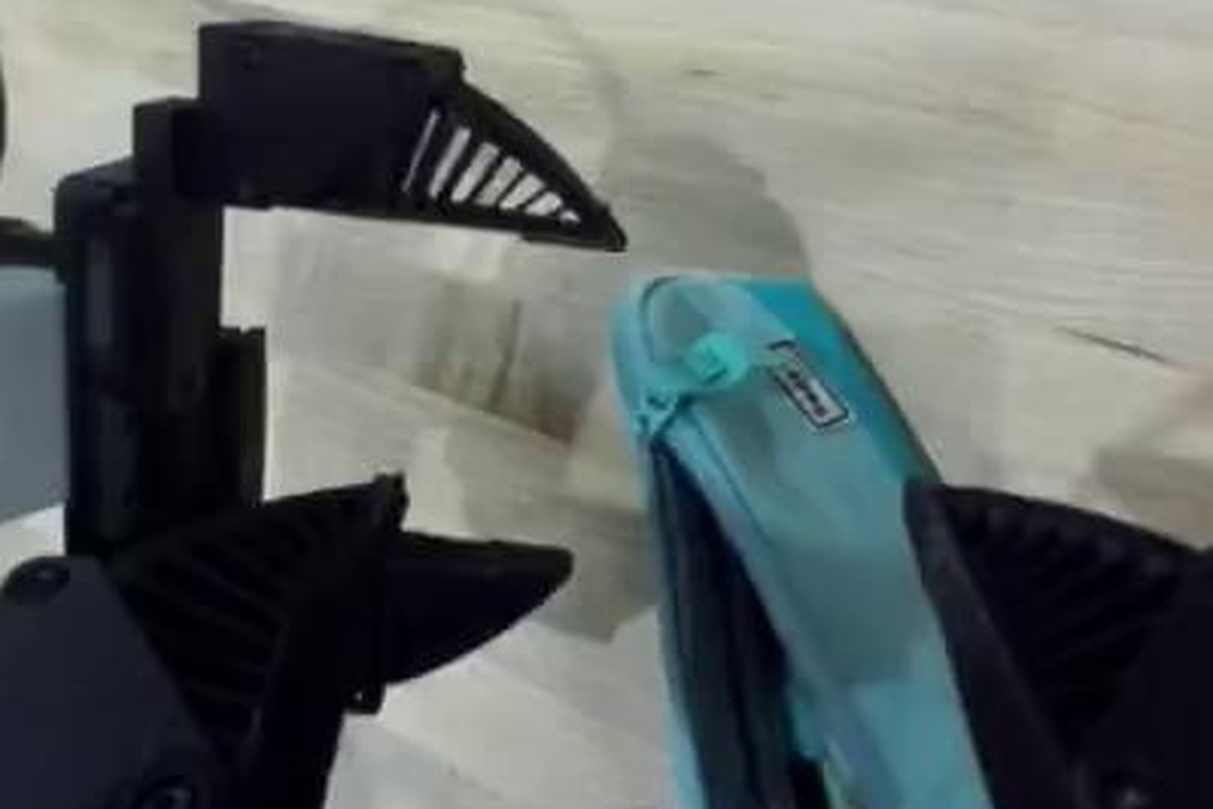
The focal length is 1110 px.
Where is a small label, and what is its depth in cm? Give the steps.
Pixel: (807, 393)
Endpoints: (769, 346), (838, 427)
Apparent size = √((838 − 769)² + (427 − 346)²) = 106 px
Actual size ≈ 3.2 cm
Distance = focal length × actual size / apparent size = 1110 × 3.2 / 106 = 33.5 cm
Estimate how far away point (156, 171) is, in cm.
24.8
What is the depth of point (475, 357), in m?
0.445
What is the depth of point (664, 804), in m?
0.398
